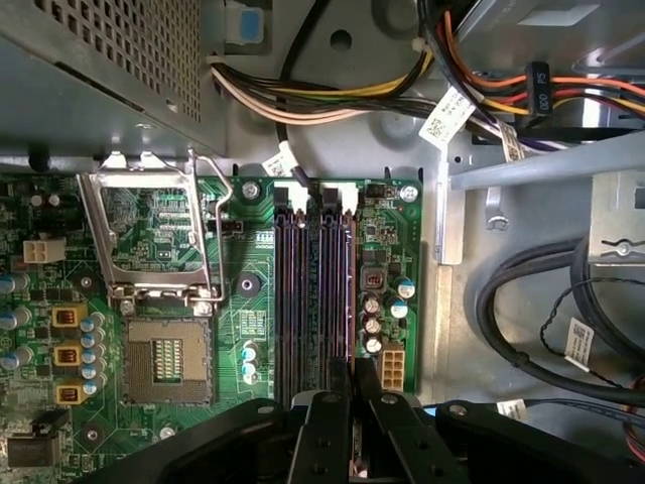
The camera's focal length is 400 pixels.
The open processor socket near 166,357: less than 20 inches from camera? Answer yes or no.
Yes.
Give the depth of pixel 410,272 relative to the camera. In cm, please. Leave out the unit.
18.7
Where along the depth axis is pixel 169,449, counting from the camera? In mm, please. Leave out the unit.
85
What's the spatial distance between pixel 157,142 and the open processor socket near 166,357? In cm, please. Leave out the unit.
10.3
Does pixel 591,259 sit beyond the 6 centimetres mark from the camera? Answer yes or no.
Yes.
